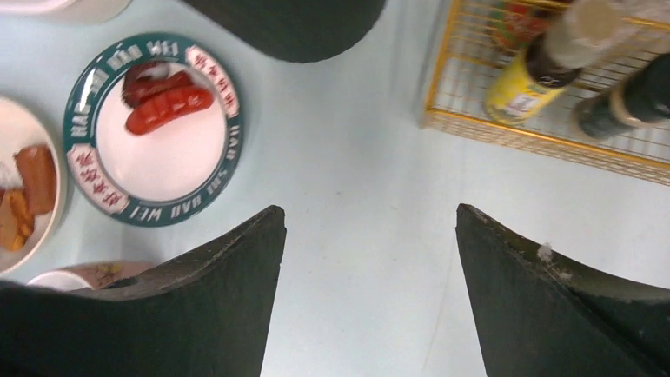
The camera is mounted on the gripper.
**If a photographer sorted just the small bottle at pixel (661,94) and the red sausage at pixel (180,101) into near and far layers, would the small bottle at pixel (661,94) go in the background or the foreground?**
the foreground

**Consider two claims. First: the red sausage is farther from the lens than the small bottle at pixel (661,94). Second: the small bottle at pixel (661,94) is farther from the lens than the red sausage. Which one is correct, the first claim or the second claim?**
the first claim

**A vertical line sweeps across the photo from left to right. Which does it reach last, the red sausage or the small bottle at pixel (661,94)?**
the small bottle

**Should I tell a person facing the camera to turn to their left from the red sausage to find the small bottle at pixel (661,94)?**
yes

